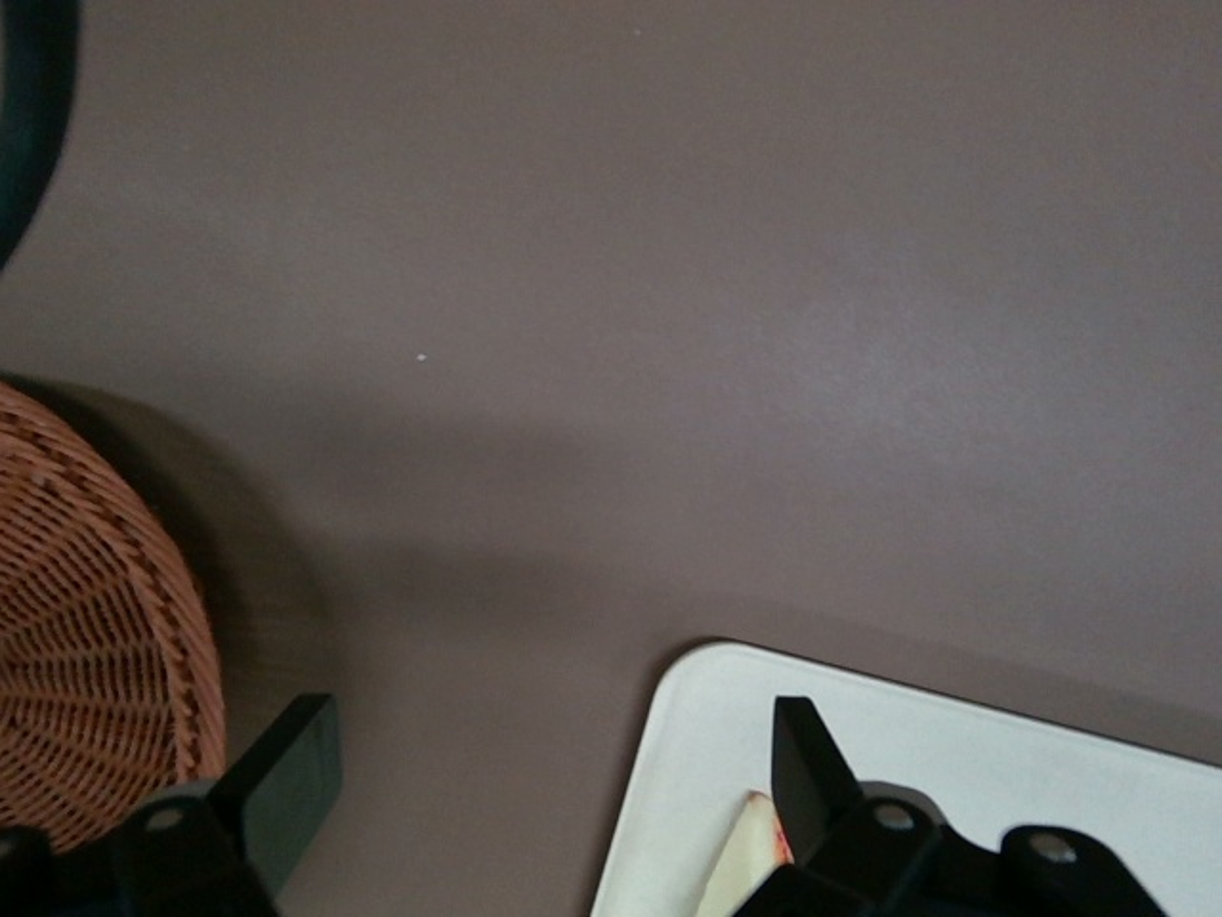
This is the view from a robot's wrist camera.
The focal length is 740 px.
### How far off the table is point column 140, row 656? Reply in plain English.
Relative to the table, the height of point column 140, row 656 is 18 millimeters.

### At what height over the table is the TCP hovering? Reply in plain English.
To bring its tips level with the table, the hand must descend 171 millimeters.

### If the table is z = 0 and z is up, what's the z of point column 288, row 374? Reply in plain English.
Relative to the table, the height of point column 288, row 374 is 0 millimeters.

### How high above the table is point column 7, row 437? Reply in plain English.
Point column 7, row 437 is 57 millimeters above the table.

